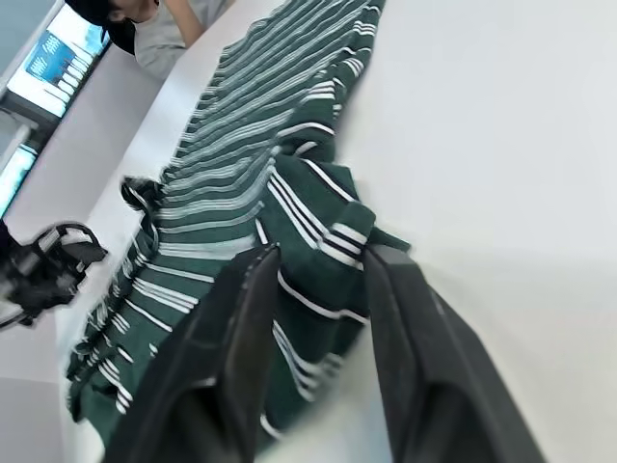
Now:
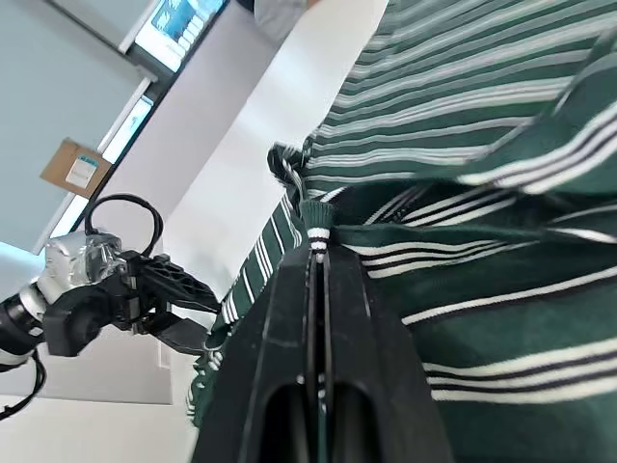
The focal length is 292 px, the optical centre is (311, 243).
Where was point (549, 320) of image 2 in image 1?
moved
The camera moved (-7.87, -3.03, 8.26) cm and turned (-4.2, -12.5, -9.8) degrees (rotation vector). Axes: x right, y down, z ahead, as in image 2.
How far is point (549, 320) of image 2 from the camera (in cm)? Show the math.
Match in image 1: it moved, so can't triangulate
Depth ≈ 7.3 cm
